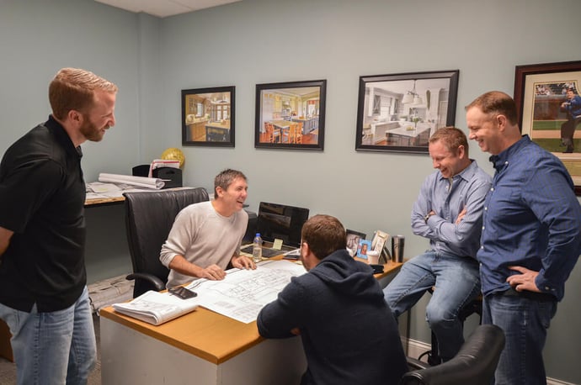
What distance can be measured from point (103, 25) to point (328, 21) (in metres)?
2.02

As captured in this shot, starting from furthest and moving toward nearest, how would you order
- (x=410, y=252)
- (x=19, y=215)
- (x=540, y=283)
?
(x=410, y=252) > (x=540, y=283) > (x=19, y=215)

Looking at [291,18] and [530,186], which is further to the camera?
[291,18]

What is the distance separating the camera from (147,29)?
3939 millimetres

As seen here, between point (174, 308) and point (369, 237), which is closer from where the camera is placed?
point (174, 308)

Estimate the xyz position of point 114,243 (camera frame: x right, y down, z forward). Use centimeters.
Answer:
(-162, 47, 392)

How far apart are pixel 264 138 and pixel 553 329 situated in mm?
2348

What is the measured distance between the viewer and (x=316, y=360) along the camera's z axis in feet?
4.72

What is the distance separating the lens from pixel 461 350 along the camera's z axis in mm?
1100

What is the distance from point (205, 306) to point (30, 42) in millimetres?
2747

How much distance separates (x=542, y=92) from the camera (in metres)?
2.36

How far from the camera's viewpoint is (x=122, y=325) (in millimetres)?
1611

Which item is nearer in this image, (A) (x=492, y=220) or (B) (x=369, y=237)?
(A) (x=492, y=220)

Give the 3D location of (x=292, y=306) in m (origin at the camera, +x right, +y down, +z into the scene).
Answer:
(0.01, 0.37, 1.37)

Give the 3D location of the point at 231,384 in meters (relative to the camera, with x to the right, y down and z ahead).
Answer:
(-0.20, 0.64, 1.41)

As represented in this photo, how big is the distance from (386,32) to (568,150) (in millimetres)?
1323

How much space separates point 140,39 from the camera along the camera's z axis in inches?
155

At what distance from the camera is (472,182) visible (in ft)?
7.07

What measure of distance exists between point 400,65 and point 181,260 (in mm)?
1864

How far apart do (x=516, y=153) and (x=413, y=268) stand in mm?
880

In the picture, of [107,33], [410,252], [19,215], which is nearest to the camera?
[19,215]

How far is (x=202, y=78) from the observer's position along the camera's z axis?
3.80m

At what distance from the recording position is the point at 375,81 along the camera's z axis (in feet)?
9.45
